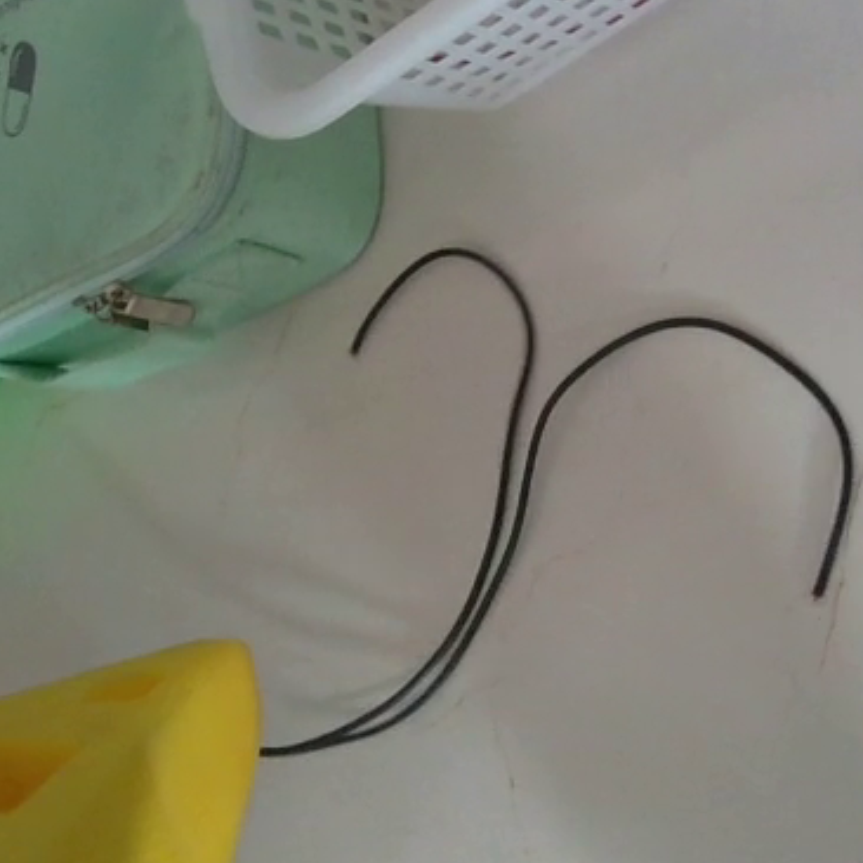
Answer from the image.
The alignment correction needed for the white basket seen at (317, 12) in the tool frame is 9 centimeters left and 3 centimeters up.
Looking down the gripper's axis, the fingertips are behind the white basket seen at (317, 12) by 27 centimeters.
